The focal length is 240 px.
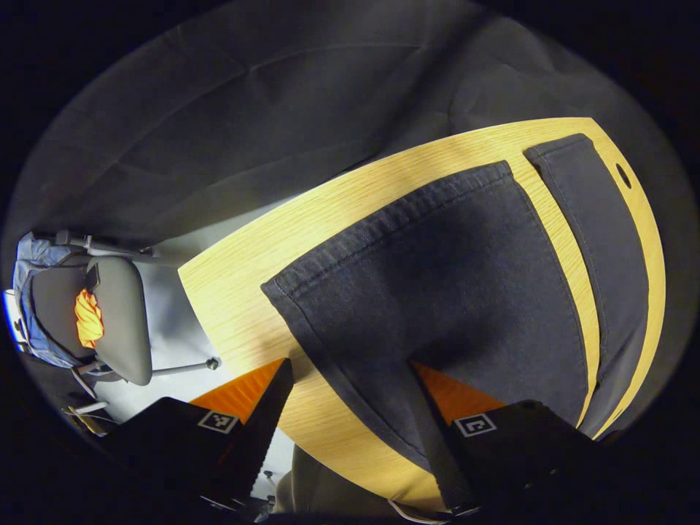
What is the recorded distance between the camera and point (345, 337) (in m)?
0.153

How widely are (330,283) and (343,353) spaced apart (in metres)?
0.057

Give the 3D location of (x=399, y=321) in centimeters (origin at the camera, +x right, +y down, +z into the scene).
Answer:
(3.4, 4.5, 15.2)

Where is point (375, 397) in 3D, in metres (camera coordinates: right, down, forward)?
(0.019, 0.115, 0.147)

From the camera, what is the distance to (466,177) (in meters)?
0.155

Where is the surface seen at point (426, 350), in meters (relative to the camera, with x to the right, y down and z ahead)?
(0.055, 0.071, 0.149)

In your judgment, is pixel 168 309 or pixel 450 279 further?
pixel 168 309

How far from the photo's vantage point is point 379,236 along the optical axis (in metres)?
0.157

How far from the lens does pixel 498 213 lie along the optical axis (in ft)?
0.512

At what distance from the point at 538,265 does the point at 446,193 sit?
0.107m

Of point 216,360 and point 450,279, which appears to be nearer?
point 450,279

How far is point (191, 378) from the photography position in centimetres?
87.3

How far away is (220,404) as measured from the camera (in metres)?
0.077

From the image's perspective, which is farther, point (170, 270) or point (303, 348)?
point (170, 270)

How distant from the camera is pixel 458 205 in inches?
6.19

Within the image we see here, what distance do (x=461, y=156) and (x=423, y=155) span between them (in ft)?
0.116

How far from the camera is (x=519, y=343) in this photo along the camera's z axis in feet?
0.478

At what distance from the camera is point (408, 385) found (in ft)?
0.483

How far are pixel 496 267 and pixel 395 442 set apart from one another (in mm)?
189

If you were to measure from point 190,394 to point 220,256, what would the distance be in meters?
1.344

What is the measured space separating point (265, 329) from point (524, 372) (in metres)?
0.227
